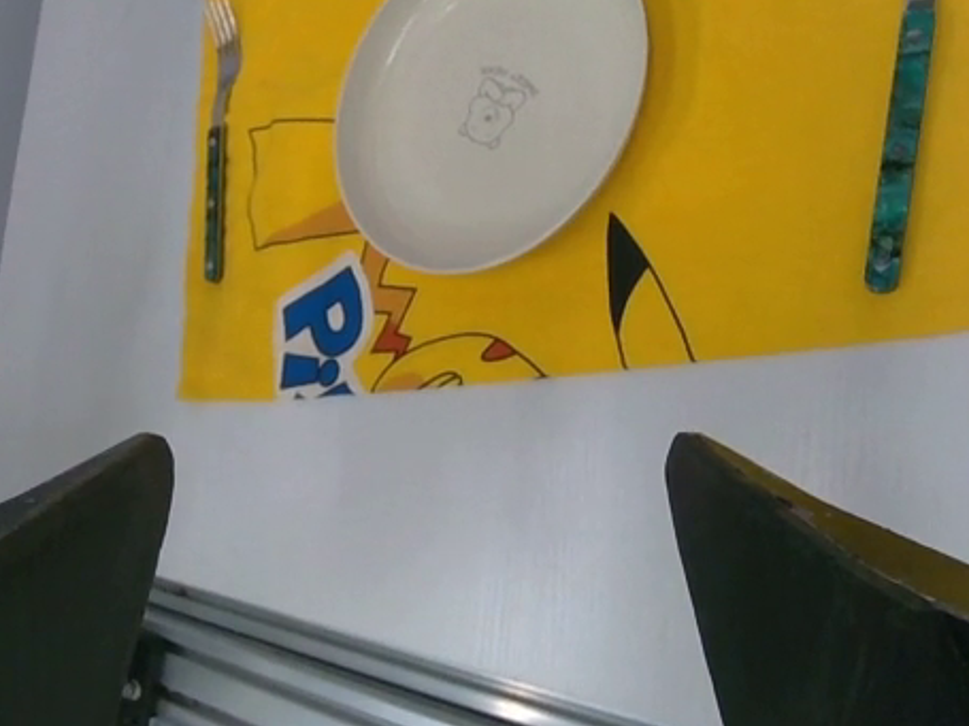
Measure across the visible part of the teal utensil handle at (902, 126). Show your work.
Real span: about 12.2 cm
Endpoints: (879, 293), (921, 0)
Apparent span = sqrt((921 - 879)^2 + (293 - 0)^2) = 296 px
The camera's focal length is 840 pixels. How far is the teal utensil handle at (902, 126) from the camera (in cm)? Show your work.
Depth = focal length * real span / apparent span = 840 * 12.2 / 296 = 34.6 cm
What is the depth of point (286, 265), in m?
0.548
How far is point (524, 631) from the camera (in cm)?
40.8
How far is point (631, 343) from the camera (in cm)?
39.6
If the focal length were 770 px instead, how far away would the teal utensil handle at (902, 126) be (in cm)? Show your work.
Depth = focal length * real span / apparent span = 770 * 12.2 / 296 = 31.7 cm
